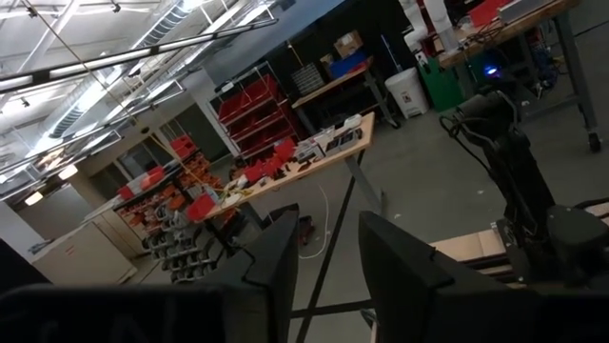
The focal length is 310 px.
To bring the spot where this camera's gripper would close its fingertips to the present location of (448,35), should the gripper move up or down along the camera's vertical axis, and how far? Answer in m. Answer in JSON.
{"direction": "up", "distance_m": 0.970}

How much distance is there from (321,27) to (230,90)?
209.0 centimetres

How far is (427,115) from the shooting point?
4347 mm

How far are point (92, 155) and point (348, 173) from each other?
505.7 cm

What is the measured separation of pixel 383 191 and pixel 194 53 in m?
4.83

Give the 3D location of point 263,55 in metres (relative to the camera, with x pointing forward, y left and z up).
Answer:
(5.724, 0.808, 2.208)

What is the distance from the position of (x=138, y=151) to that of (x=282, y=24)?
11.872 feet

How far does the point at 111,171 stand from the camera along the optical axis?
5918mm

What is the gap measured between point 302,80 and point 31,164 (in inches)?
193.66

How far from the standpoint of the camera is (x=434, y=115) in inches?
166.58

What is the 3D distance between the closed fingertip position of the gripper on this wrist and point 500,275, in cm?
75.5

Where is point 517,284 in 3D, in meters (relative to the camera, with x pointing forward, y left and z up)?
(0.662, -0.458, -0.239)

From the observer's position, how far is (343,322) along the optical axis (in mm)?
2037

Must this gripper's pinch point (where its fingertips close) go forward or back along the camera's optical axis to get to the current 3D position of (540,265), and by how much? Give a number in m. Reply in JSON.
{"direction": "forward", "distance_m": 0.519}

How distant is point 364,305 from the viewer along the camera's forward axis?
2070 millimetres

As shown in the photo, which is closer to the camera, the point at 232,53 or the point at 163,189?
the point at 163,189

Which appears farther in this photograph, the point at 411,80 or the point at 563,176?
the point at 411,80

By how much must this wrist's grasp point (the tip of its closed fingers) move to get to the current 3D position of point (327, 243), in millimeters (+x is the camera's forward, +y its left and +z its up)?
(2846, -194, -642)

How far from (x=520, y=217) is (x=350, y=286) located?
1.88 metres

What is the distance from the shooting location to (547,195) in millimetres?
499

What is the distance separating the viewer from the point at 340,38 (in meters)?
5.16

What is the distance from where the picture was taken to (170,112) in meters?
6.18

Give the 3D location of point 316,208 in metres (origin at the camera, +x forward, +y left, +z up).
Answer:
(3.763, -0.121, -0.411)

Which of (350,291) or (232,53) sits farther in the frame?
(232,53)

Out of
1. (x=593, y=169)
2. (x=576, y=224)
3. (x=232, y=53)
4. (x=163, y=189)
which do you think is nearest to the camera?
(x=576, y=224)

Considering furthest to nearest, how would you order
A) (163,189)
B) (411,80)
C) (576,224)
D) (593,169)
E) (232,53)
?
(232,53), (411,80), (163,189), (593,169), (576,224)

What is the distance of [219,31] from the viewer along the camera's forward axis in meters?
5.24
